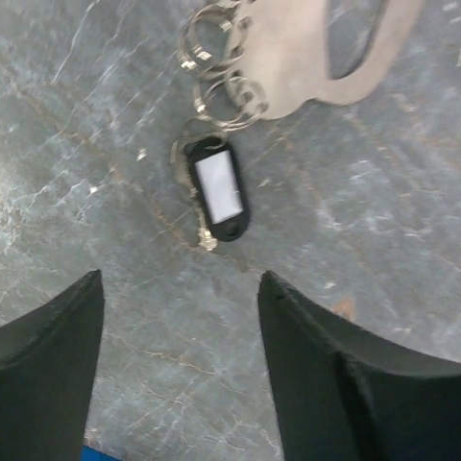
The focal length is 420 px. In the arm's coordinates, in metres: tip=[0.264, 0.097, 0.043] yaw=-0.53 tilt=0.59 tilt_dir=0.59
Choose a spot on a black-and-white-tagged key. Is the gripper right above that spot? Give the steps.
Black-and-white-tagged key: pixel (213, 170)
Where the gripper would land: (157, 240)
Error right in the image ≈ 0.024 m
Error up in the image ≈ 0.030 m
Image right, in the arm's axes = (cos(yaw), sin(yaw)) = (cos(-0.53), sin(-0.53)) = (0.863, -0.506)
Image up, in the arm's axes = (-sin(yaw), cos(yaw)) = (0.506, 0.863)
Move = error right × image right + error up × image up = 0.024 × (0.863, -0.506) + 0.030 × (0.506, 0.863) = (0.036, 0.014) m
New position = tip + move = (0.264, 0.097) + (0.036, 0.014) = (0.300, 0.111) m
Distance to move = √(0.036² + 0.014²) = 0.039 m
Lined up (within 0.02 m)? 0.039 ≥ 0.02, so no
